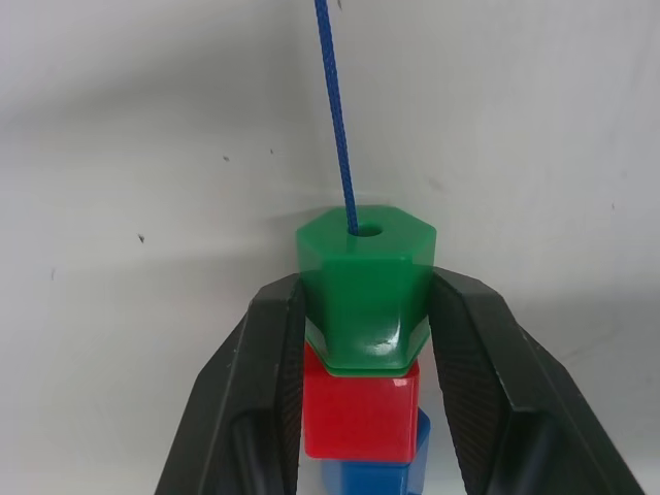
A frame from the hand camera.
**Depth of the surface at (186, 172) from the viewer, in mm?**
103 millimetres.

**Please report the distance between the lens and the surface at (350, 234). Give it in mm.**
90 millimetres.

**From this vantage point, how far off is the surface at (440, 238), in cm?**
10.4 centimetres.

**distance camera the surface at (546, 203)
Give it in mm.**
98 millimetres.

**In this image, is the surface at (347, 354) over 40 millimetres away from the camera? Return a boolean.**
True

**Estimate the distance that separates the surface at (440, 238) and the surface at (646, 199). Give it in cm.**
4.8 centimetres.

